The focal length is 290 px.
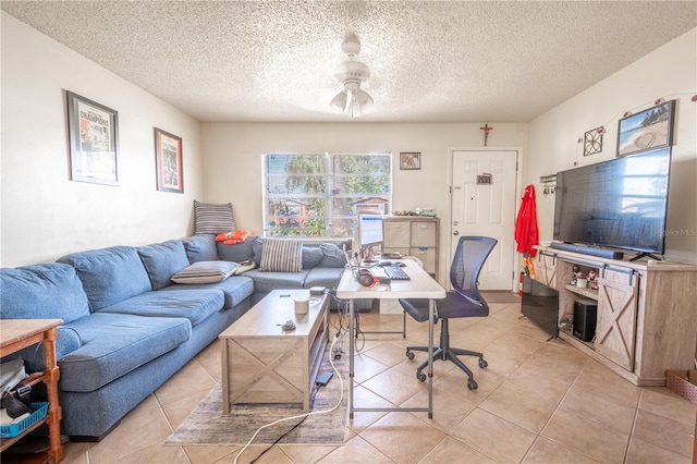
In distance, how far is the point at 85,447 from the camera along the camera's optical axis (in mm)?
1461

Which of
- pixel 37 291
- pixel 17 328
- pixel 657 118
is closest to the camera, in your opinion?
pixel 17 328

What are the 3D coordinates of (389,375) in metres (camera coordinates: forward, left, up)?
(2.10, -0.30, -1.04)

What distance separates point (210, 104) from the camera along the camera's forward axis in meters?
3.45

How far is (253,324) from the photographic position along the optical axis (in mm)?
1863

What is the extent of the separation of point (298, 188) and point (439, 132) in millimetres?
2203

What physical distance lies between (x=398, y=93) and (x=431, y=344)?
8.42ft

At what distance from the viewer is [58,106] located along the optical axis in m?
2.16

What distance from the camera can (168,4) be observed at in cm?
180

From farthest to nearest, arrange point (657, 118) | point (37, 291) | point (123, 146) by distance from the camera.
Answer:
point (123, 146) → point (657, 118) → point (37, 291)

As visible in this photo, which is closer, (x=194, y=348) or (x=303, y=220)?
(x=194, y=348)

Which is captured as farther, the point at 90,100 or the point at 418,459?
the point at 90,100

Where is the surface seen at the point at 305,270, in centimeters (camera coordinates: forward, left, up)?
(364, 54, -49)

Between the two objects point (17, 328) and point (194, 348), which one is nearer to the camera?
point (17, 328)

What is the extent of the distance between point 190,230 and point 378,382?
3244 millimetres

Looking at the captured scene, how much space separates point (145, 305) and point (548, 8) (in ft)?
11.3

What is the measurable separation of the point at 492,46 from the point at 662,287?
2.05 meters

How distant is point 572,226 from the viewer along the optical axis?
8.96 ft

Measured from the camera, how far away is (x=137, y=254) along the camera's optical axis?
8.78 feet

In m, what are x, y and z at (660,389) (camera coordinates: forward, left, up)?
(1.93, -2.08, -1.05)

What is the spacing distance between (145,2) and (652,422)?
12.7 feet

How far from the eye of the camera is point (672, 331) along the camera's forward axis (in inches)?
76.2

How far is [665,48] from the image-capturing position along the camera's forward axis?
7.20 ft
